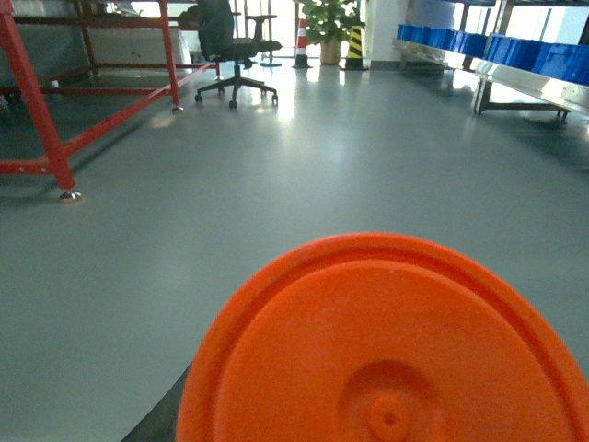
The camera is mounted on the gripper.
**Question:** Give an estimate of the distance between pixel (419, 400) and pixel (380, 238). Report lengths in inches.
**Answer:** 1.6 inches

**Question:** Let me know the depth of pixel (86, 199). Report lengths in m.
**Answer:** 1.458 metres

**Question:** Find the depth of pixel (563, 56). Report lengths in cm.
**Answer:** 170.4 centimetres

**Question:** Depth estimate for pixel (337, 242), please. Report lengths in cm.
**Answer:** 8.0 centimetres

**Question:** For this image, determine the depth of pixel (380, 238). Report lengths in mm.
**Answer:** 78 millimetres

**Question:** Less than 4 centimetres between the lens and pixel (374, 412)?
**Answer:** no

